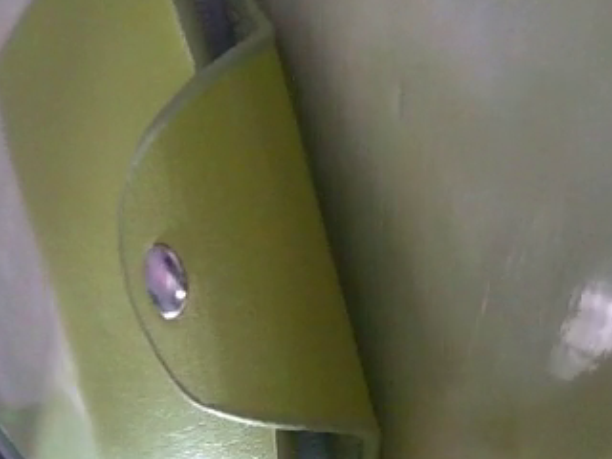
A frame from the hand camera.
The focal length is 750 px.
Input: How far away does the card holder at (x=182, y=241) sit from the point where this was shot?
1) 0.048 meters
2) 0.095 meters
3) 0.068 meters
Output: 2)
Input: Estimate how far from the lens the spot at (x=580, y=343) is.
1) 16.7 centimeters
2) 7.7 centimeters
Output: 2)
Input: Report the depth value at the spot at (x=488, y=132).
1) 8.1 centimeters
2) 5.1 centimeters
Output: 1)
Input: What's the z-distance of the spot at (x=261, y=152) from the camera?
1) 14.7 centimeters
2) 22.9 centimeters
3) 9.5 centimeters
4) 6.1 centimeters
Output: 3)
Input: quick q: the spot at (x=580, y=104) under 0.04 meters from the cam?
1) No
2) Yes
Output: 1)
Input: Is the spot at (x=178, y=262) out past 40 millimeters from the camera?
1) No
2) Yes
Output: 2)
